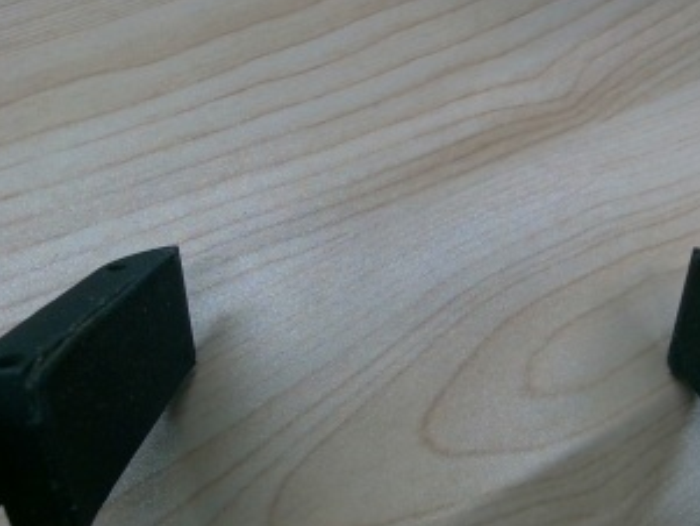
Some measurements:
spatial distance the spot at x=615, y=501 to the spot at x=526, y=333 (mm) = 32
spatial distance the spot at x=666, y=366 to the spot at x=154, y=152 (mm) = 117
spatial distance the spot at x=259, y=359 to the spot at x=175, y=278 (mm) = 24
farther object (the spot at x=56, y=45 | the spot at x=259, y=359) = spot at x=56, y=45
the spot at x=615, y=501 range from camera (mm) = 83
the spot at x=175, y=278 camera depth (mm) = 83
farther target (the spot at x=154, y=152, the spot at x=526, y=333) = spot at x=154, y=152
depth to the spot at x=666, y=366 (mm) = 91
